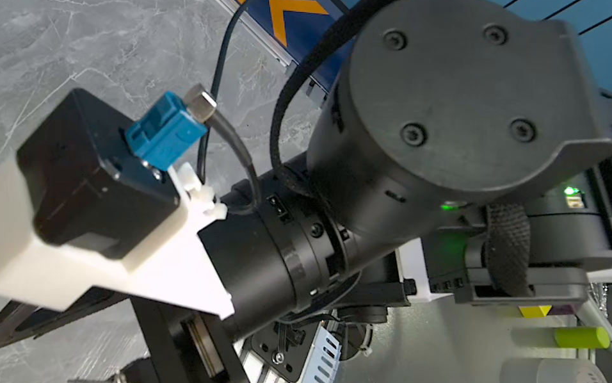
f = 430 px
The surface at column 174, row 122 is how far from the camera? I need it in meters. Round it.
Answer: 0.11 m
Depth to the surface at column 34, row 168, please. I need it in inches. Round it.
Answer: 4 in
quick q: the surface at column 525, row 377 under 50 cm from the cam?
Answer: no
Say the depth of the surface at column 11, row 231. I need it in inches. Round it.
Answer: 4 in
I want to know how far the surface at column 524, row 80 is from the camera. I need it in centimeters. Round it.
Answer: 14 cm
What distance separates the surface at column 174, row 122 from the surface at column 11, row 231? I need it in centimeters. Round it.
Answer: 5 cm
